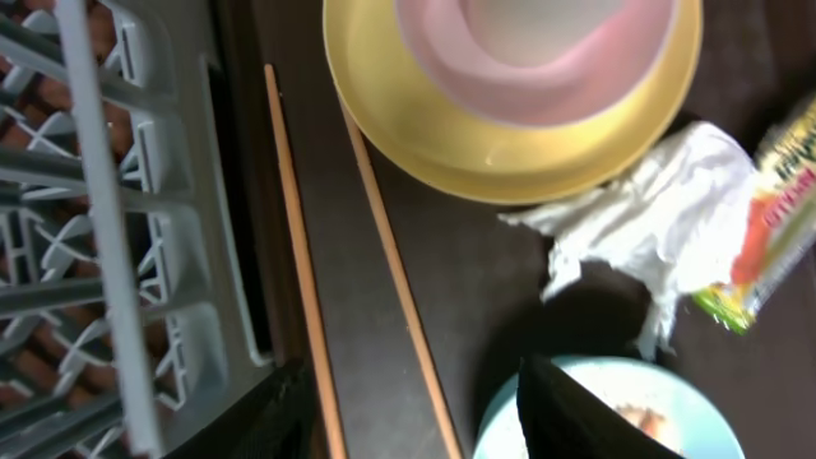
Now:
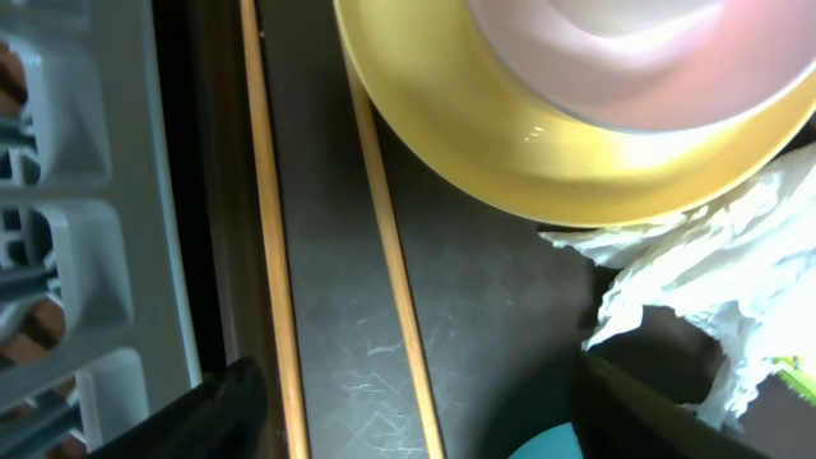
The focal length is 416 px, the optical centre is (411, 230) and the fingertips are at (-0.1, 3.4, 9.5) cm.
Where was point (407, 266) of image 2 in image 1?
[401, 255]
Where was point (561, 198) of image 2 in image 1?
[510, 184]
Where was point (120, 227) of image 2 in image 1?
[200, 224]
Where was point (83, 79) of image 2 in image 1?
[175, 132]
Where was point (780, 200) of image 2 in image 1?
[664, 168]
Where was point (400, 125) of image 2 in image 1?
[385, 145]
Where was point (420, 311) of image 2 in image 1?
[414, 289]
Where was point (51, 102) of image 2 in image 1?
[159, 147]
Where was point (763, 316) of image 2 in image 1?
[675, 259]
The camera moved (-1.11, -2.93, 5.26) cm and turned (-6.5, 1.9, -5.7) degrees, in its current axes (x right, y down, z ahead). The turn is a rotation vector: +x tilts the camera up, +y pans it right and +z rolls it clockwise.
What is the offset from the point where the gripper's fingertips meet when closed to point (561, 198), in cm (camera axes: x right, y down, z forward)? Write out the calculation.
In image 1: (510, 184)
Lens distortion: small
Without the rotation = (510, 184) rotated by (6.5, -1.9, 5.7) degrees = (504, 146)
Parallax in x = 504 - 561 = -57 px
Pixels from centre = 504 - 411 = 93 px
Depth = (focal length · move right - pixels from centre · move ahead) / parallax = (416 · (-1.11) - 93 · 5.26) / (-57) = (-461.76 - 489.18) / (-57) = -950.94 / (-57) = 16.7 cm
Right of the camera = (x - centre x) · depth / focal length = (561 - 411) · 16.7 / 416 = 6.0 cm
Down from the camera = (y - centre y) · depth / focal length = (198 - 230) · 16.7 / 416 = -1.3 cm
From the fingertips = (right, down, depth) - fingertips = (6.0, -1.3, 16.7) - (-0.1, 3.4, 9.5) = (6.1, -4.7, 7.2) cm
Between the fingers? no
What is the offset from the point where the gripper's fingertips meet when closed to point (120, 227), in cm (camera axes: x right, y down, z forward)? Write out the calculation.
In image 1: (200, 224)
Lens distortion: small
Without the rotation = (200, 224) rotated by (6.5, -1.9, 5.7) degrees = (184, 154)
Parallax in y = 154 - 227 = -73 px
Pixels from centre = 154 - 230 = -76 px
Depth = (focal length · move down - pixels from centre · move ahead) / parallax = (416 · (-2.93) - (-76) · 5.26) / (-73) = (-1218.88 - (-399.76)) / (-73) = -819.12 / (-73) = 11.2 cm
Right of the camera = (x - centre x) · depth / focal length = (120 - 411) · 11.2 / 416 = -7.8 cm
Down from the camera = (y - centre y) · depth / focal length = (227 - 230) · 11.2 / 416 = -0.1 cm
From the fingertips = (right, down, depth) - fingertips = (-7.8, -0.1, 11.2) - (-0.1, 3.4, 9.5) = (-7.7, -3.5, 1.7) cm
Between the fingers? no
